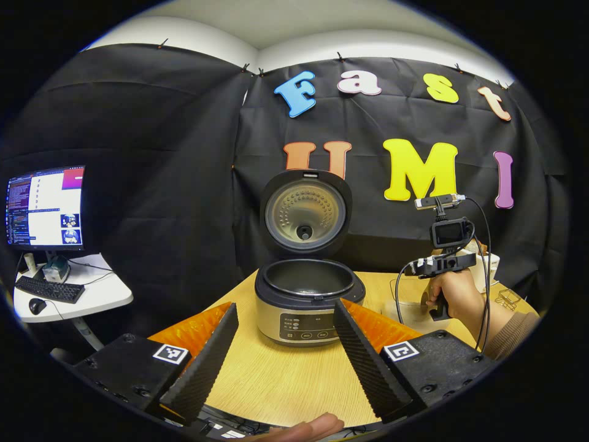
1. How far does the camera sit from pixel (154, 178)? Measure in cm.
67.0 cm.
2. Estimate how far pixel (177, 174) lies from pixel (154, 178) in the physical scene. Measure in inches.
The distance is about 4.4 in.
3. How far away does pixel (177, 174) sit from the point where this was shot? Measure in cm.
Roughly 73.9 cm from the viewpoint.
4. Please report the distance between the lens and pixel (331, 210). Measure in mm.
Looks like 441 mm.
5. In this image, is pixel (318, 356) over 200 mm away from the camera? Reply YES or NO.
YES.
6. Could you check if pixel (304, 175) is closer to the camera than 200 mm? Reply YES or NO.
NO.
